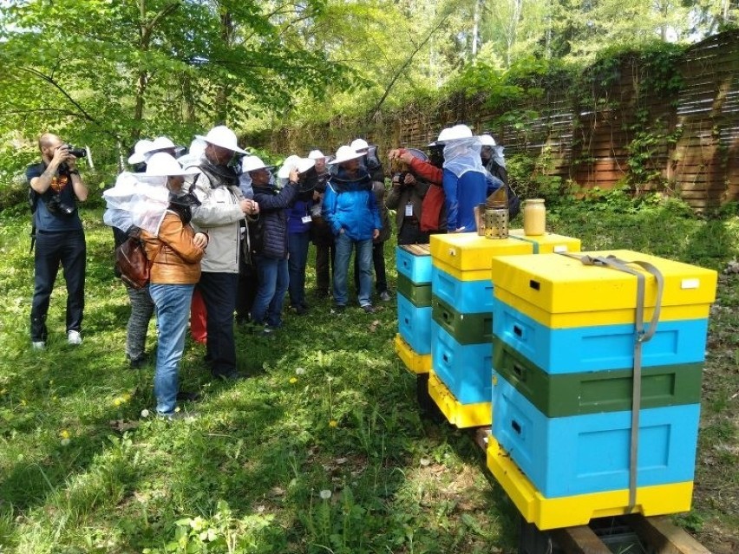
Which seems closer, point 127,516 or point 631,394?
point 631,394

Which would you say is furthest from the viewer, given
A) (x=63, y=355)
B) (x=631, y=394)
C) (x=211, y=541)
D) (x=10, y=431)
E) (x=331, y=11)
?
(x=331, y=11)

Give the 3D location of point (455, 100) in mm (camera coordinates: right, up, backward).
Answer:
(2186, 4482, -13594)

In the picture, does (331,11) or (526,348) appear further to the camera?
(331,11)

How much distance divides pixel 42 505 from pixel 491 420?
108 inches

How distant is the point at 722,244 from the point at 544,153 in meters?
4.62

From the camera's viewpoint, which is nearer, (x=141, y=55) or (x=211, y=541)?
(x=211, y=541)

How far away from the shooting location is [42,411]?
4.46m

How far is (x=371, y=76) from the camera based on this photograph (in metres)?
16.8

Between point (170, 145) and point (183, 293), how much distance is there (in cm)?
200

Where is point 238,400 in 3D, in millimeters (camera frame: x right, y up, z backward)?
(-1101, -1039, -4496)

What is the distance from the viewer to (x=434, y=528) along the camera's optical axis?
2945 millimetres

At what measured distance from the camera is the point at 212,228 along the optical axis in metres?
4.65

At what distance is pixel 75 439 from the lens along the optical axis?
394 cm

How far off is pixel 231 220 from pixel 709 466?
3913 millimetres

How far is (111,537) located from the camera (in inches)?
118

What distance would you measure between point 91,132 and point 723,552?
7.57 meters

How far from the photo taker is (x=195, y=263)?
161 inches

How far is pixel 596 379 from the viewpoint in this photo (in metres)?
2.18

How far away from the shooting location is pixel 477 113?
13.0 metres

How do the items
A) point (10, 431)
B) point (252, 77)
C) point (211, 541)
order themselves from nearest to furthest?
point (211, 541) → point (10, 431) → point (252, 77)

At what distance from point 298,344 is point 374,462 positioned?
2.43m

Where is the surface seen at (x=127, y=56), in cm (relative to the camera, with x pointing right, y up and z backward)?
(-272, 248, -605)
